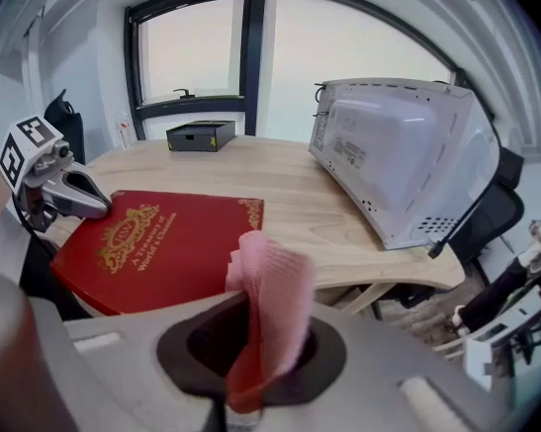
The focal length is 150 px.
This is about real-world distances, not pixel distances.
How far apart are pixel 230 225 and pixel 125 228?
0.141 m

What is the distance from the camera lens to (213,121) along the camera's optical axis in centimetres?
60.3

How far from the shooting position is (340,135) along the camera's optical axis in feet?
0.930

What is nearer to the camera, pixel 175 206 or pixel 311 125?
pixel 175 206

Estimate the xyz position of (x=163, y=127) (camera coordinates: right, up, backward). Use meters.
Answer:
(-0.816, 0.707, -0.895)

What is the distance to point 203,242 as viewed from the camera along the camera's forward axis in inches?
5.68

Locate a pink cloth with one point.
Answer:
(270,292)

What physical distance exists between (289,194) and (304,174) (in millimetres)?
123

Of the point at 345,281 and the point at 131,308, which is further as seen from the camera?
the point at 345,281

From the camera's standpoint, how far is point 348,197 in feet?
1.130

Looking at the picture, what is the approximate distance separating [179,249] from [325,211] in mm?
261

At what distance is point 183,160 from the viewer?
413mm

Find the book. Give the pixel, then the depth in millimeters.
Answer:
(161, 243), 135 millimeters

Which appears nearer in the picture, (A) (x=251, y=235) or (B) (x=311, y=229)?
(A) (x=251, y=235)

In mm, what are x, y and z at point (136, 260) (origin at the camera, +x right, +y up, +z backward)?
(-136, -46, -115)

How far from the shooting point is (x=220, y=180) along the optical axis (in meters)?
0.333

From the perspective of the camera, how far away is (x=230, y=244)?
5.77 inches

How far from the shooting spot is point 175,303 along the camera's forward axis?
3.77 inches

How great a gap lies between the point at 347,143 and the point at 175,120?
1198 millimetres
